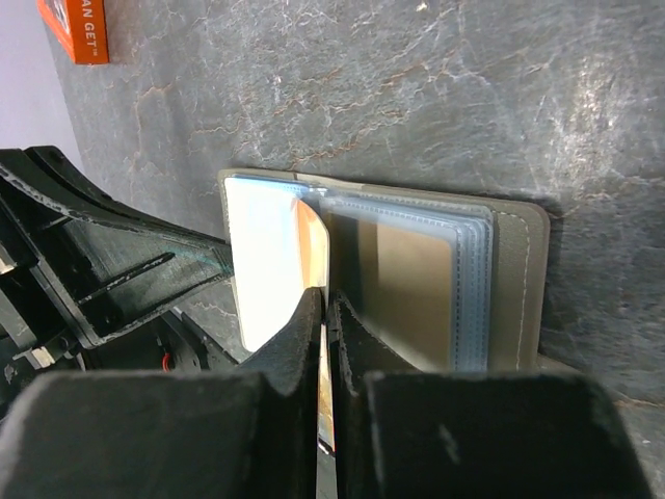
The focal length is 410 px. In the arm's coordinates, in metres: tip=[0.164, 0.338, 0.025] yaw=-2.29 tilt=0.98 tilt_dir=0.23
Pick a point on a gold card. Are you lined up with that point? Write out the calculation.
Gold card: pixel (311, 243)
Where the gripper would land if it went straight down: (358, 285)
Offset right in the picture ≈ -0.018 m
Offset up in the picture ≈ 0.014 m
Picture right, in the arm's axes = (cos(yaw), sin(yaw)) = (cos(-2.29), sin(-2.29)) = (-0.659, -0.752)
Picture up, in the arm's axes = (-sin(yaw), cos(yaw)) = (0.752, -0.659)
Move = offset right × picture right + offset up × picture up = -0.018 × (-0.659, -0.752) + 0.014 × (0.752, -0.659) = (0.022, 0.004) m
New position = tip + move = (0.164, 0.338) + (0.022, 0.004) = (0.186, 0.342) m
Distance to move = √(0.022² + 0.004²) = 0.022 m
Lined up (within 0.02 m)? 0.022 ≥ 0.02, so no
